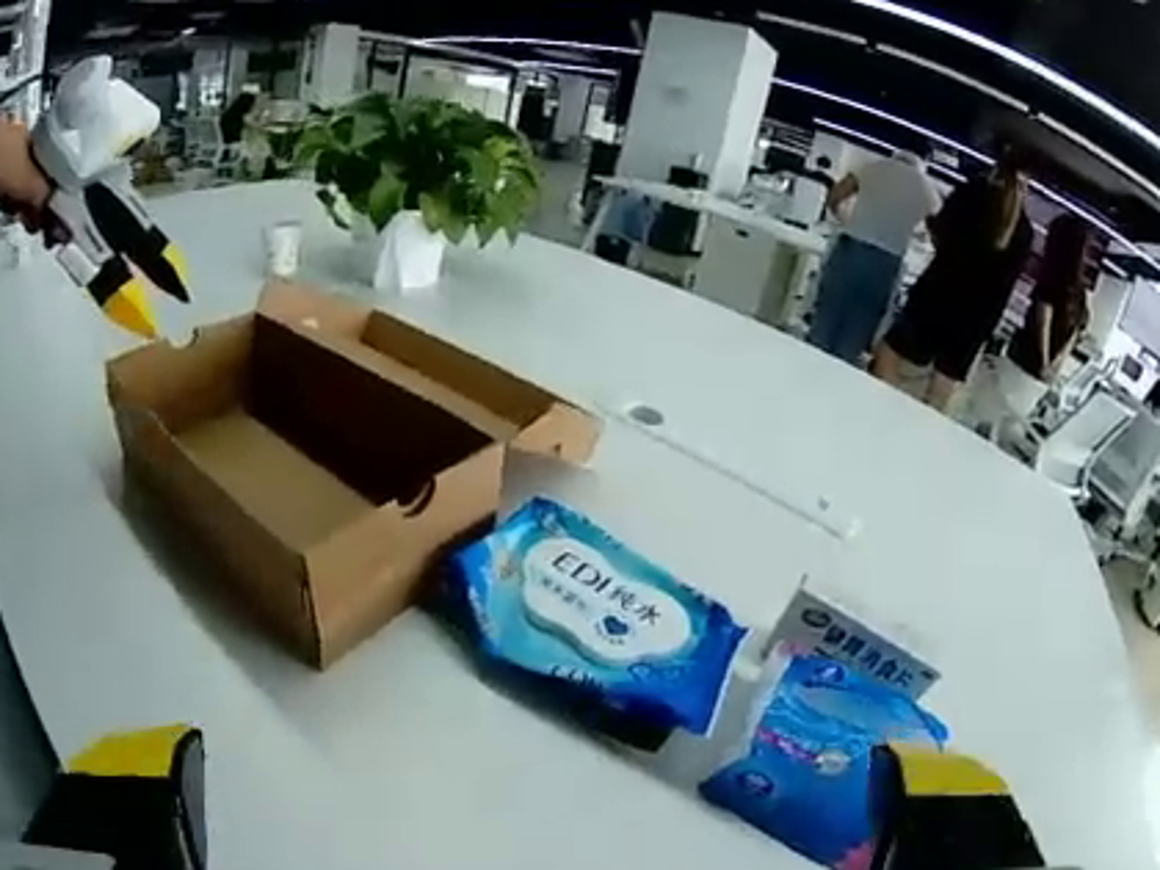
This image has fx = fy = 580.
Prompt: If the only one of the plant at x=382, y=153 and the blue pack at x=553, y=595 left unmoved is the one nearest the lens, is the blue pack at x=553, y=595 left unmoved?
Response: yes

Prompt: If the two were slid sideways, each keeping its distance from the camera, until they overlapped in the picture, which of the plant at x=382, y=153 or the blue pack at x=553, y=595 would be on top?
Response: the blue pack

